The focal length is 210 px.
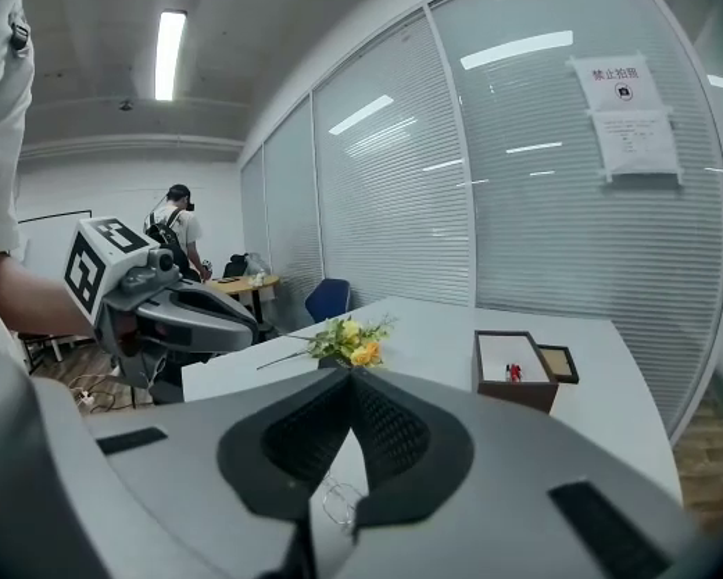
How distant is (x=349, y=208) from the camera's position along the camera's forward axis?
4.403 feet

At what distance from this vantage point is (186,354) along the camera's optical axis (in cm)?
15.3

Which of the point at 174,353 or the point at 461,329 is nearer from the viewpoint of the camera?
the point at 174,353

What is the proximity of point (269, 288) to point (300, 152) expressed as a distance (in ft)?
5.73

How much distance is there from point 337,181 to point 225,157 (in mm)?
2921

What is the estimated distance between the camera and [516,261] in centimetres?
74.5

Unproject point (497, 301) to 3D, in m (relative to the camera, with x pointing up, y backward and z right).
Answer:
(-0.064, -0.832, 0.590)

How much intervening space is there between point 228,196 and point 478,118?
141.56 inches

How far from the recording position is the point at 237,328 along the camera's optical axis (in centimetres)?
16.2

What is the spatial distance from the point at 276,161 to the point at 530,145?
7.512 feet

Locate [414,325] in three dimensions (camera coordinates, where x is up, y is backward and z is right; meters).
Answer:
(-0.135, -0.770, 0.196)

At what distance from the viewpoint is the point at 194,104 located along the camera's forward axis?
1805 millimetres

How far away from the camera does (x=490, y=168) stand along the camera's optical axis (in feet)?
2.35

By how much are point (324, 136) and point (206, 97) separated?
2394mm

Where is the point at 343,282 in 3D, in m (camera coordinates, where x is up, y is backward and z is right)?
(0.047, -1.446, -0.124)

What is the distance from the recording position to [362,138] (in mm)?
1123

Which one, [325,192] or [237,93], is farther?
[237,93]

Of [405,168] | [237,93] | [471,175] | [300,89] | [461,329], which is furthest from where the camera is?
[237,93]

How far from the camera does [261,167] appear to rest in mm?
2275

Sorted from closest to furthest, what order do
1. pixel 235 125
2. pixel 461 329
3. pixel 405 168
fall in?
1. pixel 461 329
2. pixel 405 168
3. pixel 235 125

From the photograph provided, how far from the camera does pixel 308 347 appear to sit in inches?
22.37

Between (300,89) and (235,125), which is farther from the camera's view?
(235,125)

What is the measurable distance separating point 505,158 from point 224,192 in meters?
3.74
